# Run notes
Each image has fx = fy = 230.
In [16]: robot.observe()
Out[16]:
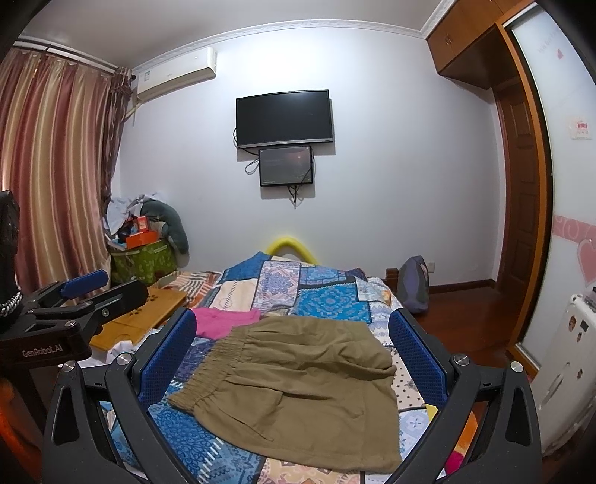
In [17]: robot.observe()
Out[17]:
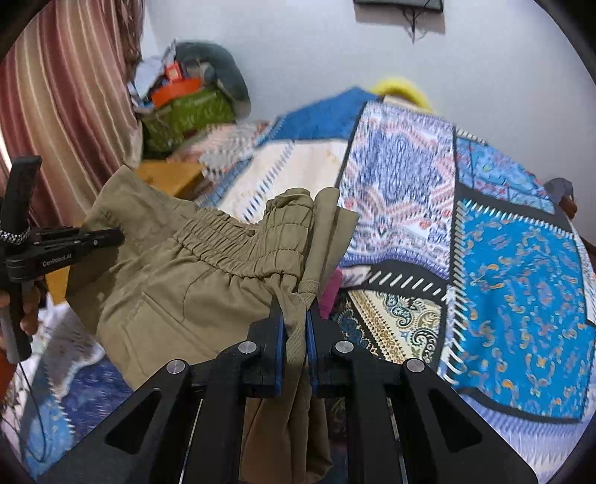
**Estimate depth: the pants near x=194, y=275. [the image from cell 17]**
6.2 in.

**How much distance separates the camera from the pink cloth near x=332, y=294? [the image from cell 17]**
7.7 in.

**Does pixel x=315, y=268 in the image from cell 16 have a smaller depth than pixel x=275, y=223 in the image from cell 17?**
Nope.

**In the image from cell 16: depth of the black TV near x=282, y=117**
59.3 in.

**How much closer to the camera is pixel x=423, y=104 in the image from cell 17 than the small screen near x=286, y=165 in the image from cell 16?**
30.9 in.

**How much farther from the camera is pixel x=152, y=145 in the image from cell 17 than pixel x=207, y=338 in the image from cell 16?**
22.4 in.

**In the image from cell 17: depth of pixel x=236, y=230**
7.3 in.

